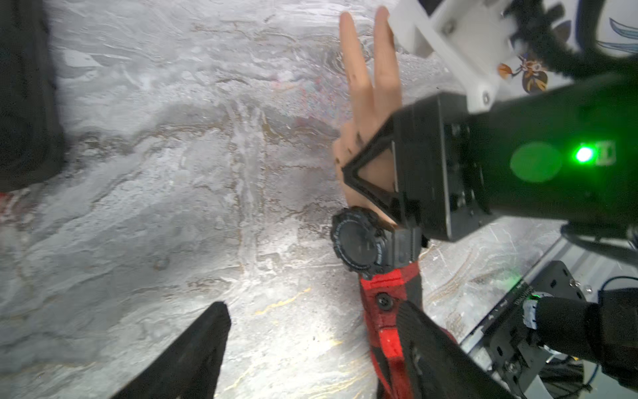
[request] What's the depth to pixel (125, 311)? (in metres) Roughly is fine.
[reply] 0.20
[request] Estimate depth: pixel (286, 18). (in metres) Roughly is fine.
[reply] 0.33
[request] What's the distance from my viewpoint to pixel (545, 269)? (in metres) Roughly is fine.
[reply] 0.34
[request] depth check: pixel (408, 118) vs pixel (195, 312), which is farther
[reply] pixel (195, 312)
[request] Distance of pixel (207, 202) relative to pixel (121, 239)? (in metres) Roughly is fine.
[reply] 0.08
